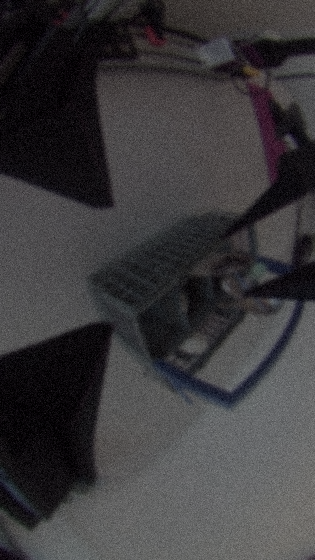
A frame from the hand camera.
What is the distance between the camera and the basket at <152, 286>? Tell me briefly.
Roughly 7.8 inches.
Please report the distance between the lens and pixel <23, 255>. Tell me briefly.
Around 8.0 inches.
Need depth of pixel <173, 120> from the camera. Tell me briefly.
11.0 inches or so.
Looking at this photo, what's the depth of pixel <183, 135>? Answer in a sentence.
That's 11.8 inches.
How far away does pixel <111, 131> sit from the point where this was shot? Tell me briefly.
About 8.9 inches from the camera.
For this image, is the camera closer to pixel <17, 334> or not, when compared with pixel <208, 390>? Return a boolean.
False
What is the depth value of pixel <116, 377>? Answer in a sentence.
Pixel <116, 377> sits about 13.4 inches away.
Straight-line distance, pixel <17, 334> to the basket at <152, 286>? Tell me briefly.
About 7.0 inches apart.
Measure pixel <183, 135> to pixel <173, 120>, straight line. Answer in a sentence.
The distance is about 1.3 inches.
